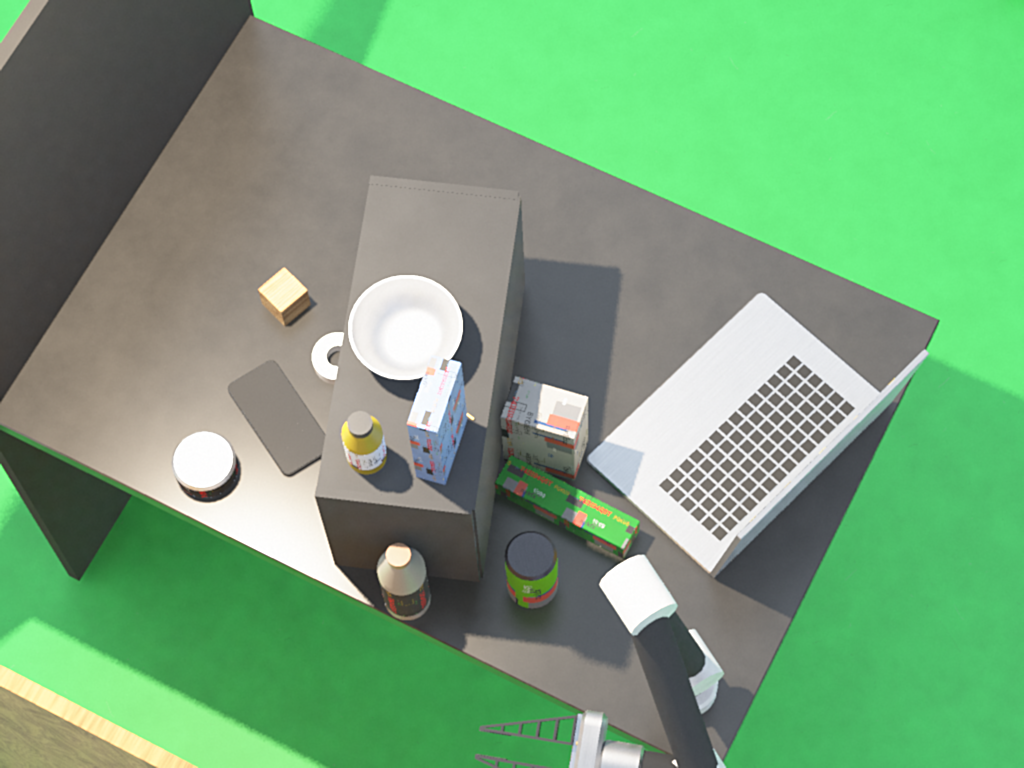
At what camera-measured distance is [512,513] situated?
10.386 ft

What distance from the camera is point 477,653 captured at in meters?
3.092

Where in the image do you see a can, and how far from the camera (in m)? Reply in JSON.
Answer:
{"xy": [205, 464], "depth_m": 3.166}

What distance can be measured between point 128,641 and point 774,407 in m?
1.196

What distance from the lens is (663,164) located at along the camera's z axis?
4.120 m

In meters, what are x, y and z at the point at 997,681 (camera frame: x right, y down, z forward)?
(0.758, 0.464, 3.748)

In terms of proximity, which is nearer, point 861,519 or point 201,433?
point 201,433

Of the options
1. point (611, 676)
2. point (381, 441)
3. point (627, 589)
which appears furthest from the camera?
point (611, 676)

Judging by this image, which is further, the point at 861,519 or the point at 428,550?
the point at 861,519

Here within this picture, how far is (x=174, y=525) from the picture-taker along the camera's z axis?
388.4 cm

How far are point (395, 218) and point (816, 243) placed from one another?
1.201 m

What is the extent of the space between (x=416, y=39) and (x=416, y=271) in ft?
4.250

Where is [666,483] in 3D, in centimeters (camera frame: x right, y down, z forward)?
(20.4, 13.1, 316.3)

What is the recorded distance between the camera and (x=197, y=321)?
10.784 feet

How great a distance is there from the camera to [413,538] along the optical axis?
3.003 meters

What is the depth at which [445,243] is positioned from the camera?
3036mm

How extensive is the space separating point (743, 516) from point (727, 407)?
6.13 inches

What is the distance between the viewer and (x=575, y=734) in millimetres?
2698
